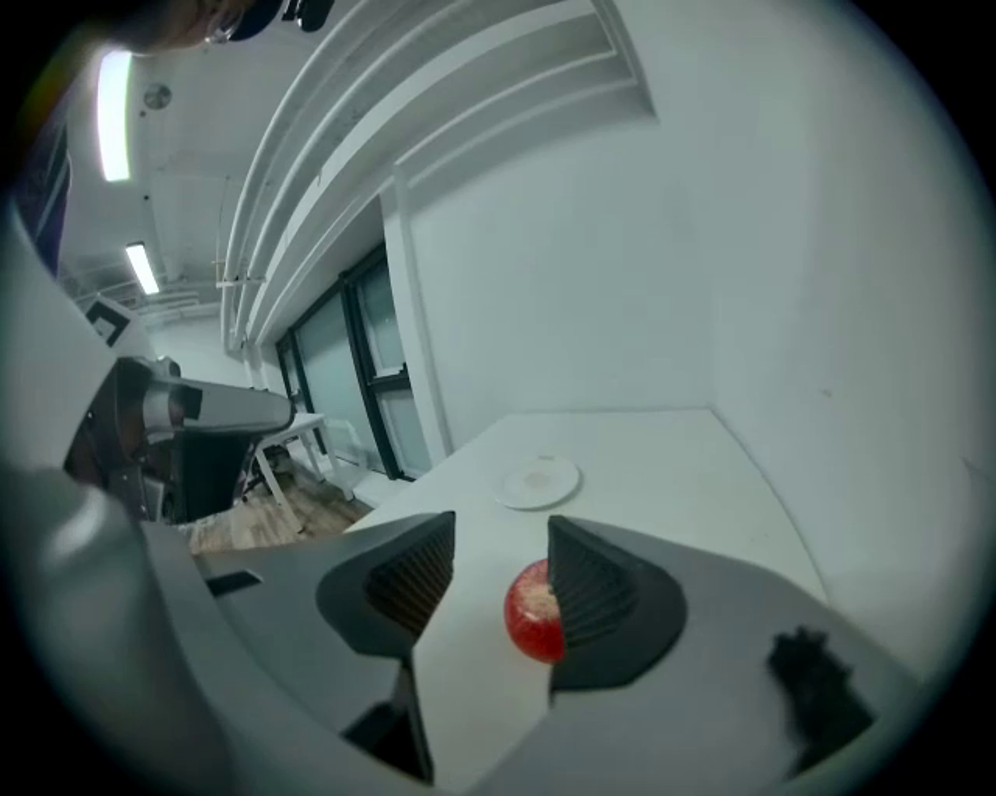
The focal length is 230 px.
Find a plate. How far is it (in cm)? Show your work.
Position in the image: (537, 484)
Endpoints: (492, 483), (579, 483)
Apparent size = 579 − 492 = 87 px
Physical size ≈ 14.5 cm
Depth = focal length × physical size / apparent size = 230 × 14.5 / 87 = 38.3 cm
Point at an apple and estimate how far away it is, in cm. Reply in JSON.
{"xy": [534, 614], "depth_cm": 12.5}
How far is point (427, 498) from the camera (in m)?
0.385
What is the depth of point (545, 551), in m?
0.244
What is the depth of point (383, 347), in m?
1.565
